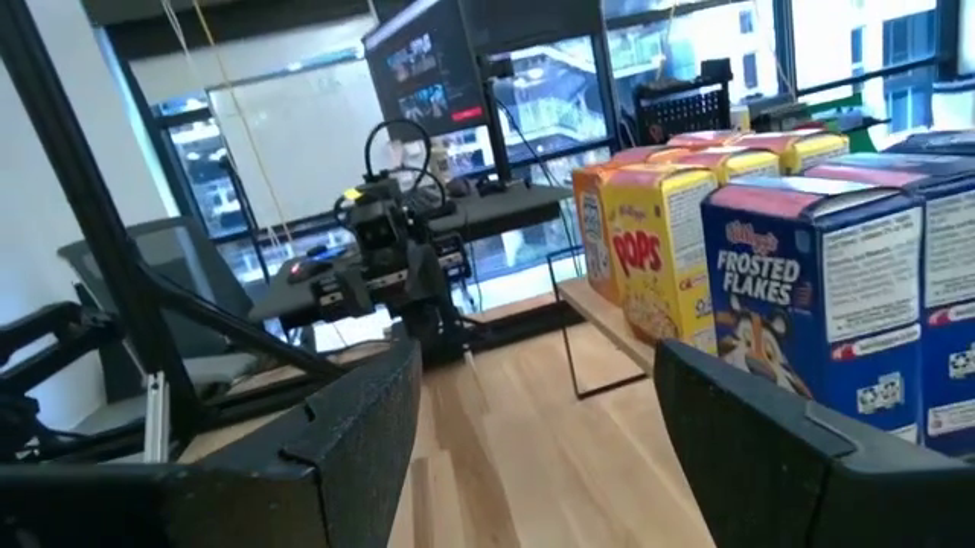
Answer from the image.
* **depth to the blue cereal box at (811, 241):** 16.8 centimeters
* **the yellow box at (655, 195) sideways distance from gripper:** right by 8.4 centimeters
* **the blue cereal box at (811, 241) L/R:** right
